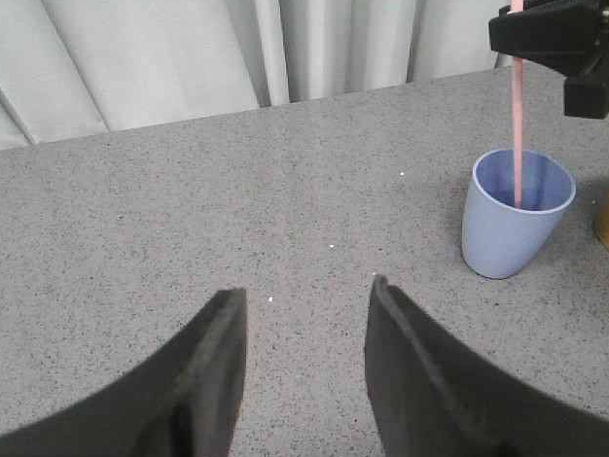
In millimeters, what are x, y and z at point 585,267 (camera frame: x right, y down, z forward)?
(264, 37, 454)

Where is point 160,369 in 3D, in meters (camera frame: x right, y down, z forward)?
(-0.024, 0.023, 0.079)

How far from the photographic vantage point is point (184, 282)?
458 millimetres

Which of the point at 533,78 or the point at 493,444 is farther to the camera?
the point at 533,78

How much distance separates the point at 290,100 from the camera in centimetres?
70.3

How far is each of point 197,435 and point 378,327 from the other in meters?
0.046

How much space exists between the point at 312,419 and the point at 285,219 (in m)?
0.207

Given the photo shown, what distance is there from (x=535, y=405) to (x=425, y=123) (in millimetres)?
578

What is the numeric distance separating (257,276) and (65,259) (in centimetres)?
19.5

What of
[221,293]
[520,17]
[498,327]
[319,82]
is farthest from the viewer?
[319,82]

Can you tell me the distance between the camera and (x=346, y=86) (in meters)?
0.697

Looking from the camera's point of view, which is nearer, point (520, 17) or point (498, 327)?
point (520, 17)

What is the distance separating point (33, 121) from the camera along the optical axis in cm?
57.4

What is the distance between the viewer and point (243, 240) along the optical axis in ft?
1.607

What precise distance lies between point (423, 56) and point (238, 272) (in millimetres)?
443

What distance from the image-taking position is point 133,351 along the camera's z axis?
1.355ft

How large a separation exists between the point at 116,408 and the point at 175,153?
546 millimetres

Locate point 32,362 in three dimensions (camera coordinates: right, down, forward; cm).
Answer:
(-22.8, 11.2, 41.0)

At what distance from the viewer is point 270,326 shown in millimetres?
425

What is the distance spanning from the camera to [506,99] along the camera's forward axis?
63.7cm

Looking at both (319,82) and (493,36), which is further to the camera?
(319,82)

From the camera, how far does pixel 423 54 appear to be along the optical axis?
0.691 metres

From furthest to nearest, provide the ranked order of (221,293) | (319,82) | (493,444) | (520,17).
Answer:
(319,82), (520,17), (221,293), (493,444)
